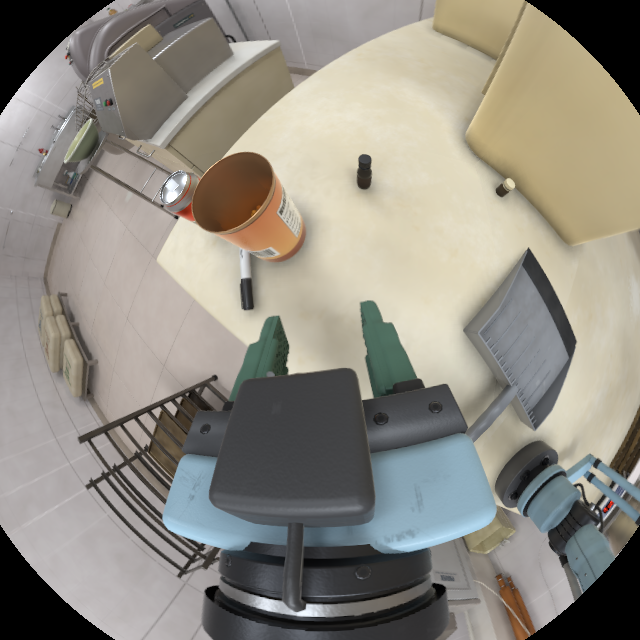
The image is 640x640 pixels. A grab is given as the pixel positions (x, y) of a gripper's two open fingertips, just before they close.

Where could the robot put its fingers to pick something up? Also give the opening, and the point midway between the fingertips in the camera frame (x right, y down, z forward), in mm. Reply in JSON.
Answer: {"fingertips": [[349, 171], [379, 173]], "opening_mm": 43, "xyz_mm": [64, -211, 276]}

